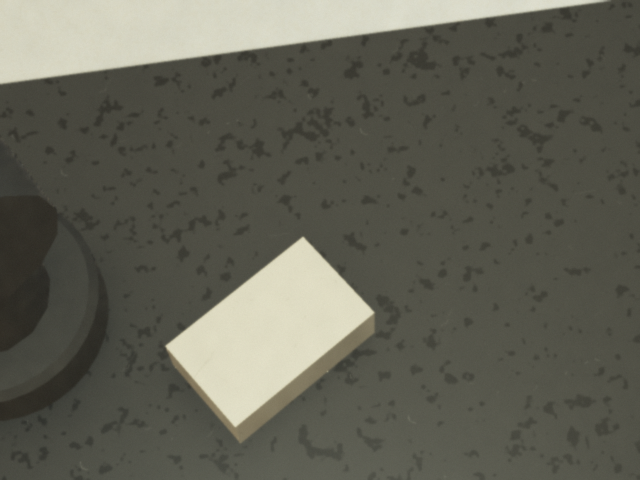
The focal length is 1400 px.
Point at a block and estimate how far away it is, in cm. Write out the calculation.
Position in the image: (271, 339)
Endpoints: (200, 396), (342, 279)
Size in pixels = sqrt((342 - 200)**2 + (396 - 279)**2) = 184 px
Physical size ~ 8.8 cm
Depth = focal length * physical size / size in pixels = 1400 * 8.8 / 184 = 67.0 cm
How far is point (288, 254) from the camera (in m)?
0.680
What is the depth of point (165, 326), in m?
0.697
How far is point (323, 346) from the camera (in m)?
0.661
